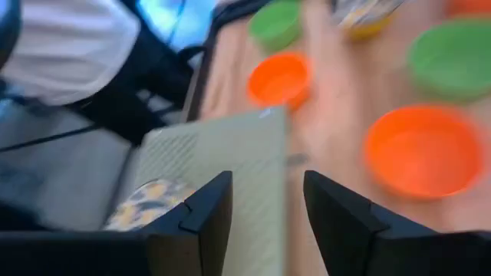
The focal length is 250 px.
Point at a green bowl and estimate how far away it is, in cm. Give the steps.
Location: (449, 60)
Edges: (449, 21), (449, 100)
Size in pixels = 100 - 21 = 79 px
Real size ≈ 11.2 cm
Depth = focal length * real size / size in pixels = 250 * 11.2 / 79 = 35.4 cm
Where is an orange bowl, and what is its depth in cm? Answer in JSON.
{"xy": [423, 149], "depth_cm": 31.9}
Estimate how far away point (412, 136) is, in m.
0.332
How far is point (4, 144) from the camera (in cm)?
274.4
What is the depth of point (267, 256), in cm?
21.4
